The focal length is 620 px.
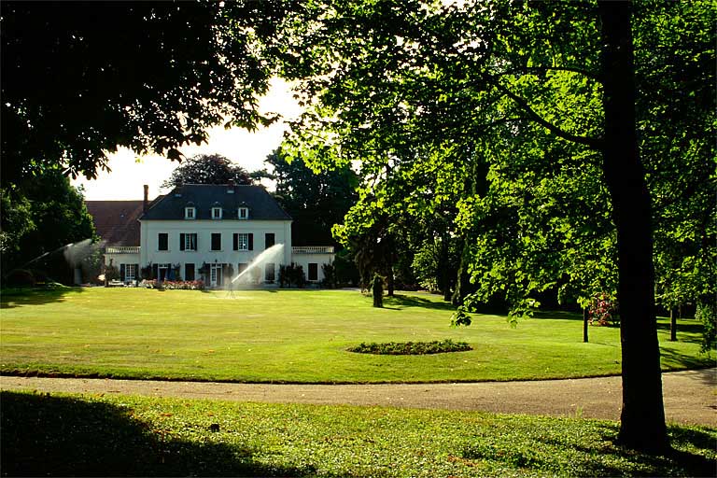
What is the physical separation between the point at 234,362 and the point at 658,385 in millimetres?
9857

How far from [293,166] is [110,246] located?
939 inches

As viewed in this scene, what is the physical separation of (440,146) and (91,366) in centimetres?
956

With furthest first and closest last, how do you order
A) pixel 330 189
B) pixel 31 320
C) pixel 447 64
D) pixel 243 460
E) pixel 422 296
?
1. pixel 330 189
2. pixel 422 296
3. pixel 31 320
4. pixel 447 64
5. pixel 243 460

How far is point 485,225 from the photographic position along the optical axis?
9820 mm

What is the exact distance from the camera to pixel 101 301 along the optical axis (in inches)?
1457

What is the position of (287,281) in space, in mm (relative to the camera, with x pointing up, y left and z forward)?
(-4349, 7312, 63688)

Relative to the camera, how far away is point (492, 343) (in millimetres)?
19562

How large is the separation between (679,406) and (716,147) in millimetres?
5396

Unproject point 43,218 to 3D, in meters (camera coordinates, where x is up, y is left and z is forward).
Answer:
(1.66, 26.12, 51.56)

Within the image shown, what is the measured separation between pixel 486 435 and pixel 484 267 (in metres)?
2.75

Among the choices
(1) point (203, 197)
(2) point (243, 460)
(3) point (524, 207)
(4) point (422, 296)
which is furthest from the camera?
(1) point (203, 197)

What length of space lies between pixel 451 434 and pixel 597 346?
1296 cm

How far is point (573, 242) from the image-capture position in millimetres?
10031

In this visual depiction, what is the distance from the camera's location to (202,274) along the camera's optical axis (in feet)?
213

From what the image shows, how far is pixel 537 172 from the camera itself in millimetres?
9641

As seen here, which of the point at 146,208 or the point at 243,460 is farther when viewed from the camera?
the point at 146,208

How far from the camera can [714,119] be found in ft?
30.3

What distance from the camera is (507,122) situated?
10.0 metres

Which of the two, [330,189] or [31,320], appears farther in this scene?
[330,189]

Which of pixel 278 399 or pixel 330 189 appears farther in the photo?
pixel 330 189

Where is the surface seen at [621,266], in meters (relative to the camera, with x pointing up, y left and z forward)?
(-0.37, -3.58, 8.47)

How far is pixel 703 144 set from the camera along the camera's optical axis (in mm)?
9352
